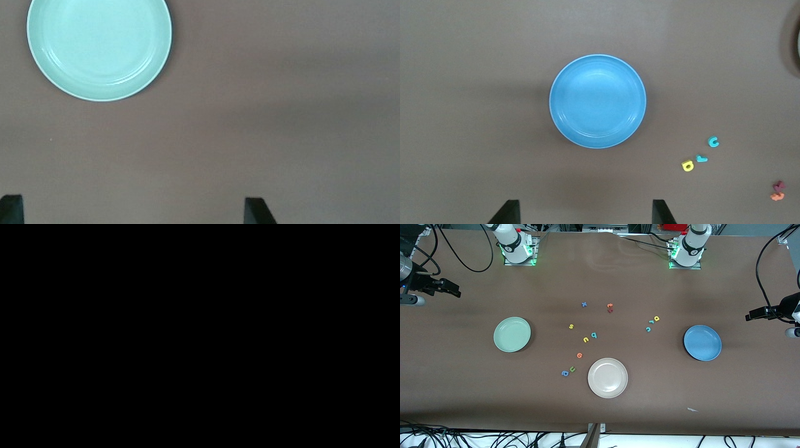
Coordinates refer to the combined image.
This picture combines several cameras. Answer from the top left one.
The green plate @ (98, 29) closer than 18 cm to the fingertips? no
